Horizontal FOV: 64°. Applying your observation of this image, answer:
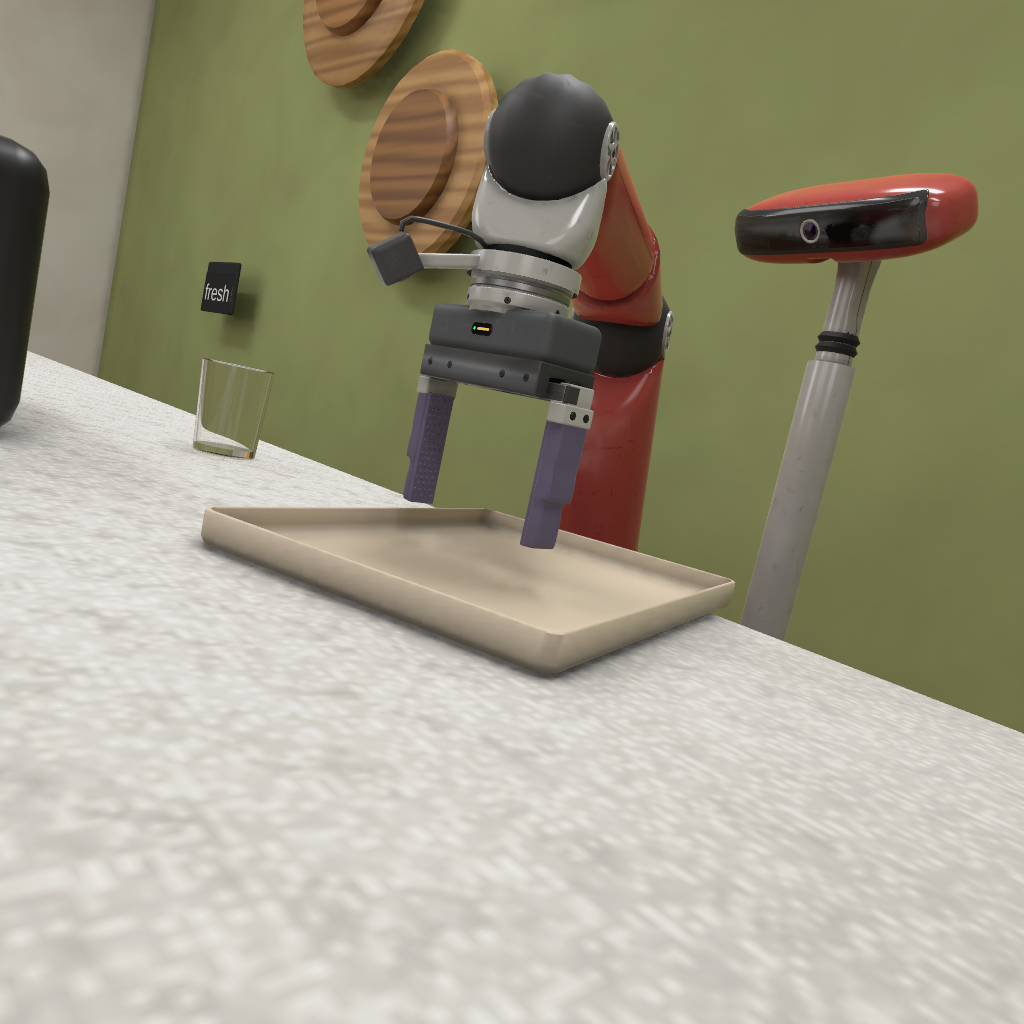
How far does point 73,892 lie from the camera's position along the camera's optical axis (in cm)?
15.4

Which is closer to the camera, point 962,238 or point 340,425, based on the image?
point 962,238

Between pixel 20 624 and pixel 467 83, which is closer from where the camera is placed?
pixel 20 624

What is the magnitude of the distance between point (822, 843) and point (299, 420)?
8.319 ft

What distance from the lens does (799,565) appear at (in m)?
0.91

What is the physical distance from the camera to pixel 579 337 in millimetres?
472

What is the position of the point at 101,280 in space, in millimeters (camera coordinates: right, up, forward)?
(-2014, 1136, 4048)

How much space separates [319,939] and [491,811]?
0.232 ft

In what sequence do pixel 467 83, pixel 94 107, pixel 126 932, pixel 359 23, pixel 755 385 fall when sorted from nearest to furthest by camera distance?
pixel 126 932 < pixel 755 385 < pixel 467 83 < pixel 359 23 < pixel 94 107

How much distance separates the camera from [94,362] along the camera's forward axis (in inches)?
161.92

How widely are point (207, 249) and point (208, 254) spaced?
2.7 cm

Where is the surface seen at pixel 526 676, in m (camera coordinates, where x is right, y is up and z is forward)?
(0.006, -0.068, 0.339)

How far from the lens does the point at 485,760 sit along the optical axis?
250mm

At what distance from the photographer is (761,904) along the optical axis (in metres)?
0.20

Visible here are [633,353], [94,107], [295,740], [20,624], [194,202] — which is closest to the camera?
[295,740]

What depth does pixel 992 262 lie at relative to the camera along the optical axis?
1198mm

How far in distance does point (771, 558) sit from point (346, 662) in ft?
2.27

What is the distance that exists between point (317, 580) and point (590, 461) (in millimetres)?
488

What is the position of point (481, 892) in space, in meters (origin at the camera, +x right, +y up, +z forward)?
(-0.007, -0.084, 0.182)

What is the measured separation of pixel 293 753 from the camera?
22.8 cm

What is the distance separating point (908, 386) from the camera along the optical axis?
1270 mm

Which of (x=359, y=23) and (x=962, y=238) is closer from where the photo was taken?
(x=962, y=238)

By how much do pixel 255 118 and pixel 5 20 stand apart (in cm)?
151.7
